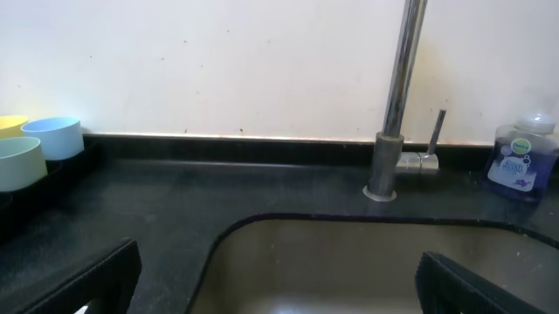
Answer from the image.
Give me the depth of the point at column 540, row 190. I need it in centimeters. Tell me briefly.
The point at column 540, row 190 has a depth from the camera of 40.5 centimeters.

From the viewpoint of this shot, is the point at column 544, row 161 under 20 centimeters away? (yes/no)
No

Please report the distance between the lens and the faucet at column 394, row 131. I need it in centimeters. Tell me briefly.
The faucet at column 394, row 131 lies at roughly 37.7 centimeters from the camera.

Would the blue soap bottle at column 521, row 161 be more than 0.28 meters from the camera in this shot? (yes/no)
Yes

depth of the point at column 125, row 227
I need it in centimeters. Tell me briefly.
The point at column 125, row 227 sits 36.0 centimeters from the camera.

